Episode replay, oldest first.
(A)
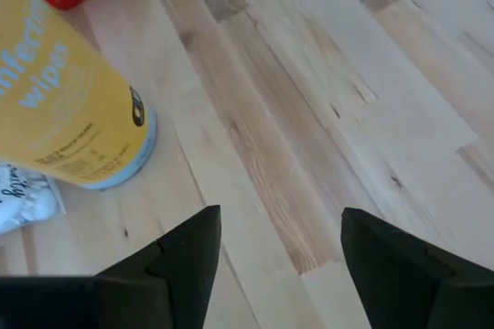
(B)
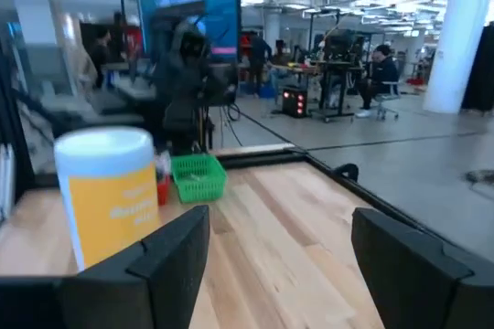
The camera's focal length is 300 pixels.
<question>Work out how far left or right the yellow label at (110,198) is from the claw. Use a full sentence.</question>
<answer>The lateral offset of the yellow label at (110,198) from the gripper fingertips is 17.1cm left.</answer>
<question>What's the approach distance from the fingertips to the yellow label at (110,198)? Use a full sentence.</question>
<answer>Depth-wise, along the approach, the yellow label at (110,198) lies in front of the fingers by 20.3cm.</answer>
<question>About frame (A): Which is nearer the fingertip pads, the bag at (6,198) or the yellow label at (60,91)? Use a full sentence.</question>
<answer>The jaws are nearer to one of the bag at (6,198) and the yellow label at (60,91), namely the yellow label.</answer>
